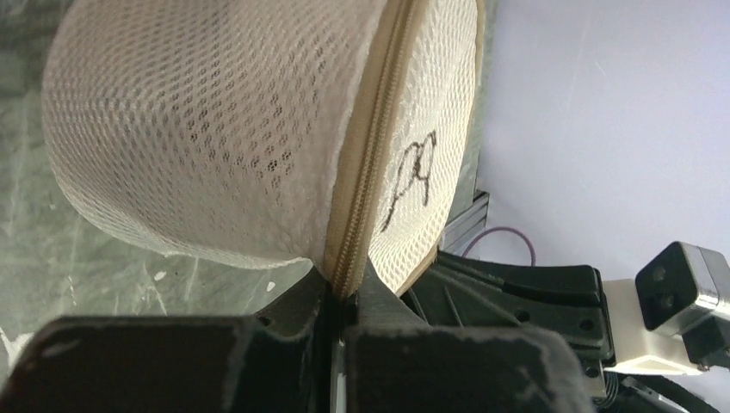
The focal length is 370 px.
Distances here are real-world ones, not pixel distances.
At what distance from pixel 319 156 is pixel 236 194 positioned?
1.29 inches

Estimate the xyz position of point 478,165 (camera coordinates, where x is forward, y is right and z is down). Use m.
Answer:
(0.694, 0.213, -0.081)

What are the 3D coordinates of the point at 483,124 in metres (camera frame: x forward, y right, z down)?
(0.658, 0.212, -0.150)

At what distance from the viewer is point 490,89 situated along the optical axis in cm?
62.9

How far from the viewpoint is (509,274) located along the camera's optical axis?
0.750 feet

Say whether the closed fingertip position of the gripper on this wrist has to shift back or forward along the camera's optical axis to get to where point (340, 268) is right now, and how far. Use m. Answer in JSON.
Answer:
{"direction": "back", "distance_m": 0.051}

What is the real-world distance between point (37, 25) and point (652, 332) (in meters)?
0.36

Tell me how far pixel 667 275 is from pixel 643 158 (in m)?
0.40

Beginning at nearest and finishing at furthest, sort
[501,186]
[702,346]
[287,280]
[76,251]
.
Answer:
[702,346], [76,251], [287,280], [501,186]

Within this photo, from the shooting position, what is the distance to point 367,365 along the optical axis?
0.104 feet

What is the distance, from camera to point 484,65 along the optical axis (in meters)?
0.58

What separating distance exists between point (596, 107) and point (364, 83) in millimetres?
571

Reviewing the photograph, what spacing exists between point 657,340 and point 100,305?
0.34m

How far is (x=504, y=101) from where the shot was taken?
0.62 metres

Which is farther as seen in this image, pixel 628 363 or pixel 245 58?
pixel 628 363

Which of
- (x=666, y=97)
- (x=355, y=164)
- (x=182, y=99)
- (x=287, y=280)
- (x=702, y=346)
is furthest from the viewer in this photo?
(x=666, y=97)

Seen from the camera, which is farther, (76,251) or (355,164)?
(76,251)

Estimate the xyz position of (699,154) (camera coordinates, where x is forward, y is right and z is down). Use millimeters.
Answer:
(478, 437, -71)

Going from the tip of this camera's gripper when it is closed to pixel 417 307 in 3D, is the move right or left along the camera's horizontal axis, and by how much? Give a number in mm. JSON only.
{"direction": "right", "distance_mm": 40}

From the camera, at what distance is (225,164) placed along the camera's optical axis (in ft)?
0.37

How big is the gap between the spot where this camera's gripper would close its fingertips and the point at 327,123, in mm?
65

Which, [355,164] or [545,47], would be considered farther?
[545,47]

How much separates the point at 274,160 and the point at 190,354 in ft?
0.26

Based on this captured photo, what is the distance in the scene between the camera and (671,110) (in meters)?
0.48

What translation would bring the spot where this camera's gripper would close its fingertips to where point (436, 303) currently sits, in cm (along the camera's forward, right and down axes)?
(8.4, 5.1, 4.2)

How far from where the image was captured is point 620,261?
58.8 cm

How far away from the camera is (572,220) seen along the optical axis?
2.017 feet
